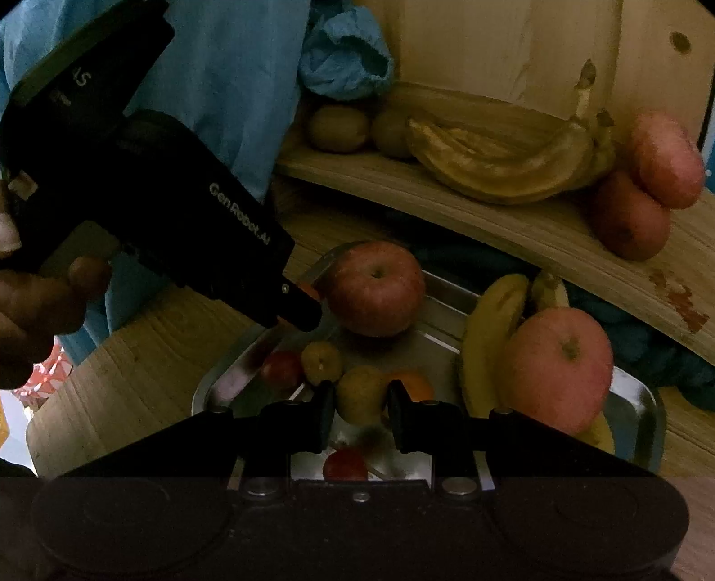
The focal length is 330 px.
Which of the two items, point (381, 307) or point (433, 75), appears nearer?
point (381, 307)

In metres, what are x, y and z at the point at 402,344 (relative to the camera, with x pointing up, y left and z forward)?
(-0.038, -0.032, 0.235)

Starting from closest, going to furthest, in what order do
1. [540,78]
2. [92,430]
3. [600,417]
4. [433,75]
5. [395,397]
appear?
[395,397], [600,417], [92,430], [540,78], [433,75]

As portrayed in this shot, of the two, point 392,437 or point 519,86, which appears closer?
point 392,437

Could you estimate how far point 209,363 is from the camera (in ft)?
0.763

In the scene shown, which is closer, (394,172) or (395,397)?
(395,397)

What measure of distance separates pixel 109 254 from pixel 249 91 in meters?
0.217

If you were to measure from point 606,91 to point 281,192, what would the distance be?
335 millimetres

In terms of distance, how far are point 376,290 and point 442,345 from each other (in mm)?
70

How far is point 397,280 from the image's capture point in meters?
0.204

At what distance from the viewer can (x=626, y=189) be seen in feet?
0.558

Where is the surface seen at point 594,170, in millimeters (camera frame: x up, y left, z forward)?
(91, -171, 189)

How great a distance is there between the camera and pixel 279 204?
0.357 m

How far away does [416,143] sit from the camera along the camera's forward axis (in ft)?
0.805

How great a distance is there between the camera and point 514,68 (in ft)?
0.755

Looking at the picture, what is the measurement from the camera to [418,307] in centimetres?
21.5

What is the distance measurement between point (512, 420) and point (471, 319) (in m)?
0.132

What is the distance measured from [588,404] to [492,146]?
0.208 metres

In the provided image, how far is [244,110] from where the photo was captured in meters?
0.260

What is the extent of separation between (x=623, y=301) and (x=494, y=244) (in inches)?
4.08

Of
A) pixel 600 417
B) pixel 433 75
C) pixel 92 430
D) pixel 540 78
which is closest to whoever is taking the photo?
pixel 600 417

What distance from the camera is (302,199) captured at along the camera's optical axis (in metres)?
0.377

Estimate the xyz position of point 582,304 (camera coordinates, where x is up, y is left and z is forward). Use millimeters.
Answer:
(-8, -162, 204)
